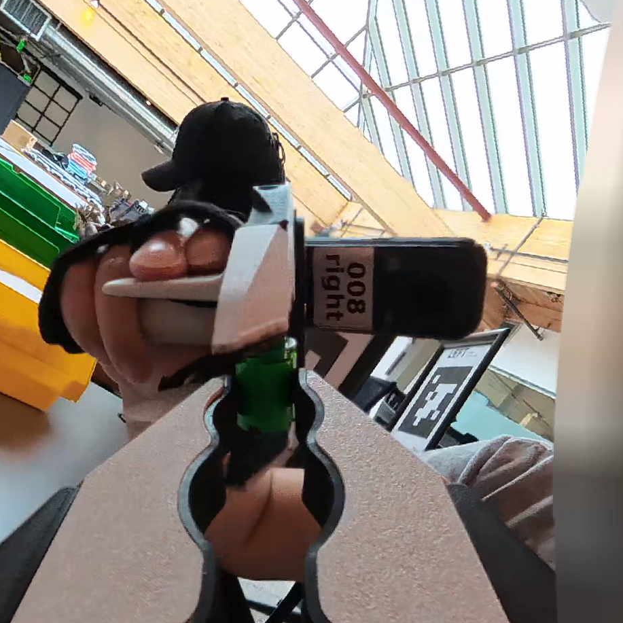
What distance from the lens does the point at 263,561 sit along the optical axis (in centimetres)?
44.3

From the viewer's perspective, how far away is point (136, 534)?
78mm

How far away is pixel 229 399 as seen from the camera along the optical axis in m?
0.12

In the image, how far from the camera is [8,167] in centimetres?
151.9

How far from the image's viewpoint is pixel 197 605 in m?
0.07

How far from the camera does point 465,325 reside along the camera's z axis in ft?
0.84

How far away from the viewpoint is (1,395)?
0.52 m

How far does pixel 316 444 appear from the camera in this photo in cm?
10.2

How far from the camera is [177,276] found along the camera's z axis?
178mm
